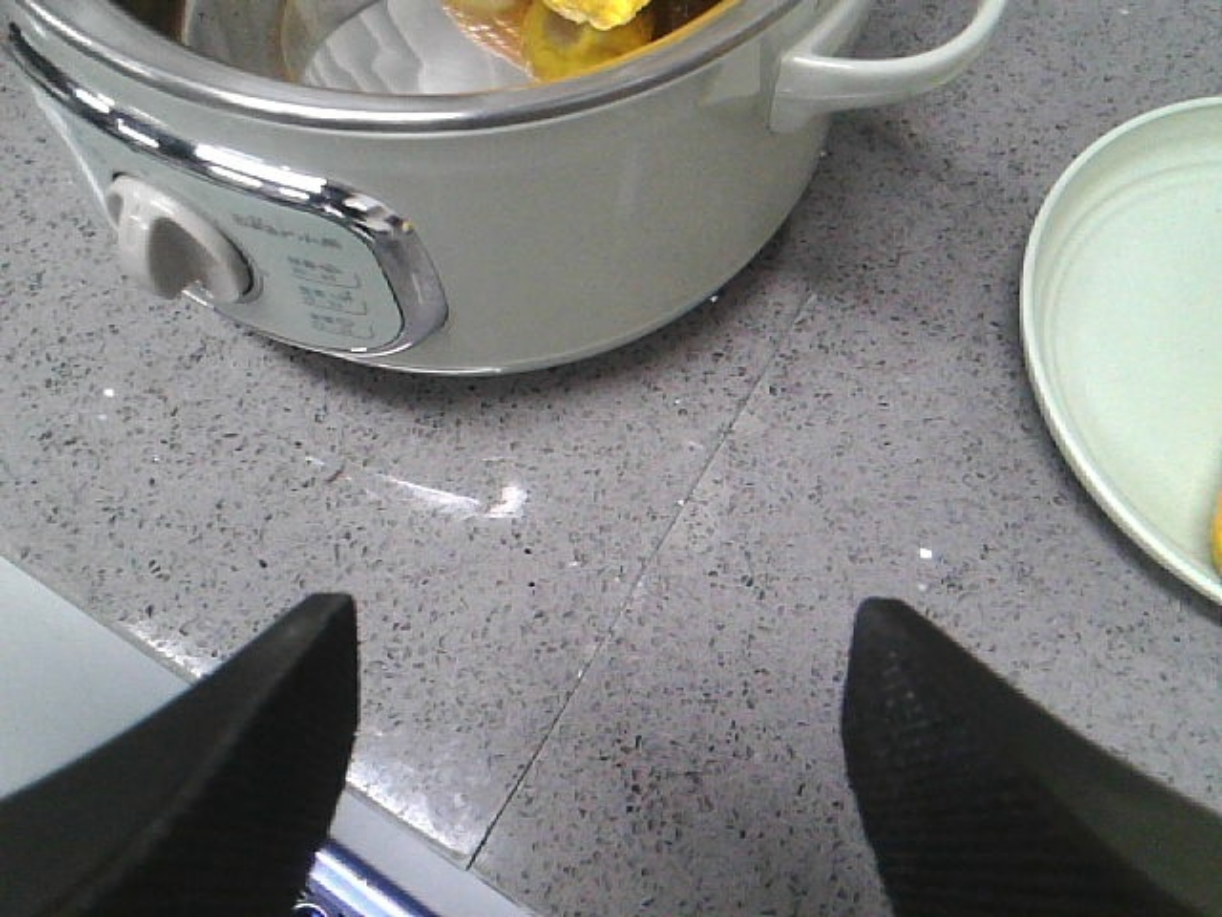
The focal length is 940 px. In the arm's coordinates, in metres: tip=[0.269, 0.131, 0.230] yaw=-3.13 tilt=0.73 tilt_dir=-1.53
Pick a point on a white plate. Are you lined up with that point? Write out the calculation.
White plate: pixel (1121, 268)
Spot straight below the gripper: (614, 734)
Gap right in the image ~ 0.178 m
Gap up in the image ~ 0.162 m
Image right, in the arm's axes = (cos(yaw), sin(yaw)) = (cos(-3.13), sin(-3.13)) = (-1.000, -0.012)
Image up, in the arm's axes = (-sin(yaw), cos(yaw)) = (0.012, -1.000)
Move = gap right * image right + gap up * image up = 0.178 * (-1.000, -0.012) + 0.162 * (0.012, -1.000) = (-0.176, -0.164) m
Target = tip + move = (0.269, 0.131) + (-0.176, -0.164) = (0.093, -0.033) m
Distance to move = sqrt((-0.176)**2 + (-0.164)**2) = 0.241 m
Lined up (within 0.02 m)? 0.241 >= 0.02, so no
